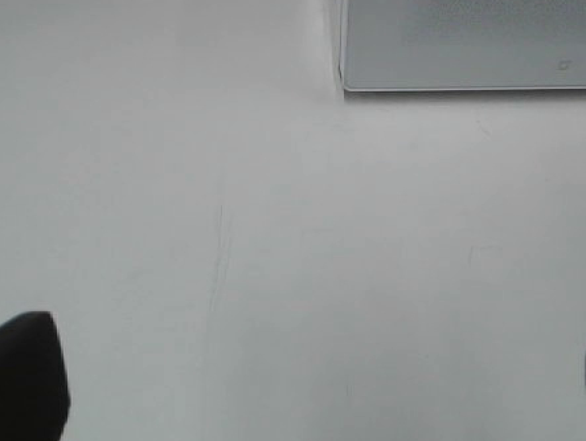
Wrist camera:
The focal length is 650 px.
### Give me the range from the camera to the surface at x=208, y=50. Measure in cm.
58.9 centimeters.

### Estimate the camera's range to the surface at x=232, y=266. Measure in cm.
44.2 centimeters.

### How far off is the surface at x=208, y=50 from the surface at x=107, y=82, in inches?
3.6 inches.

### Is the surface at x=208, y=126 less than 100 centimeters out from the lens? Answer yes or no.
Yes.

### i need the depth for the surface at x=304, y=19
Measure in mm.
614 millimeters.

